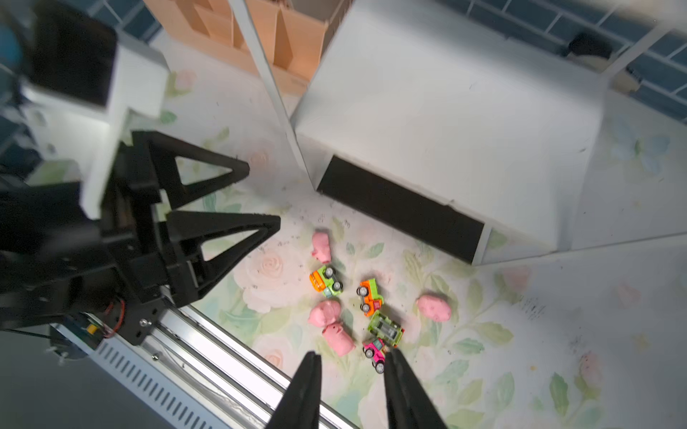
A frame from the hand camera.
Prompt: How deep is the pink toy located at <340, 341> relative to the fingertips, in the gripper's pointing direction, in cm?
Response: 18 cm

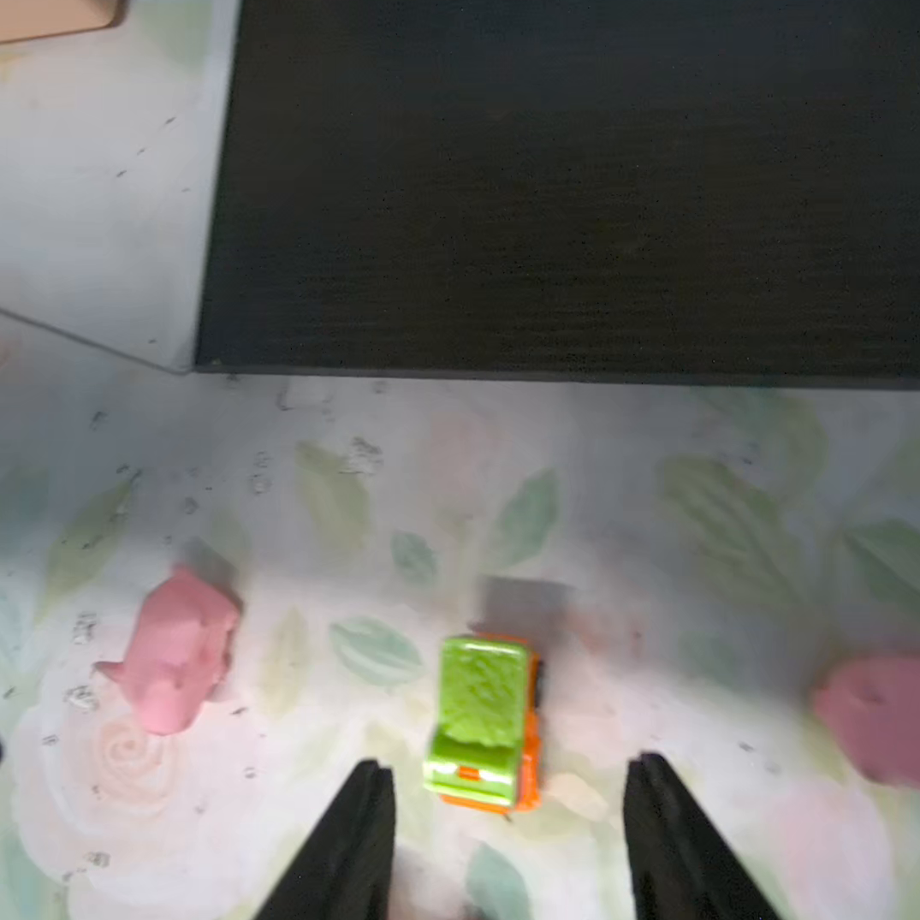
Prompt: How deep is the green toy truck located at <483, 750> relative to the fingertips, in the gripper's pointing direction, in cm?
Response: 5 cm

